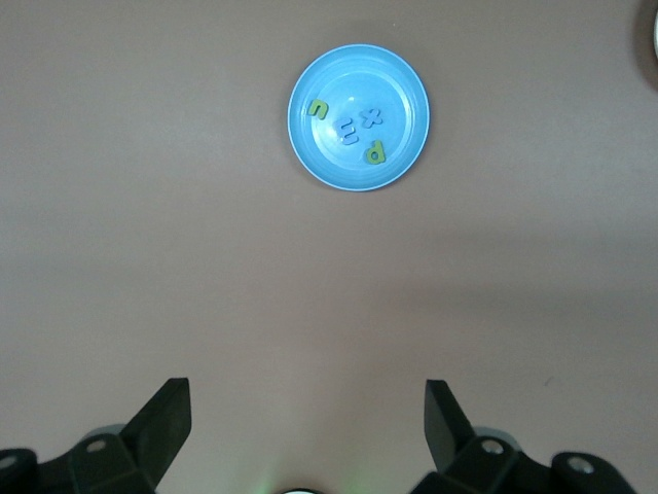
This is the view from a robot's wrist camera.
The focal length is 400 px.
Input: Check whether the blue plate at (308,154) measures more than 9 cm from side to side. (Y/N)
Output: Y.
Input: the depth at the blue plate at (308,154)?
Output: About 58.2 cm.
